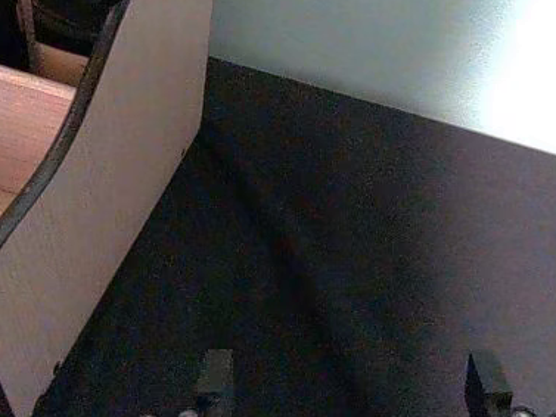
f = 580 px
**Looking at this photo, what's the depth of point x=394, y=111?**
39.7 centimetres.

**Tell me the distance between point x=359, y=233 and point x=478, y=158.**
11.8 centimetres.

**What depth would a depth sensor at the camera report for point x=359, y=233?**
31.7 centimetres.

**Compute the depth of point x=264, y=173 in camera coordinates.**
33.4 centimetres.

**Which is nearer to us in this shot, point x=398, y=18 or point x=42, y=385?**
Point x=42, y=385.

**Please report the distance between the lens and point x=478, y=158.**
37.8 centimetres.

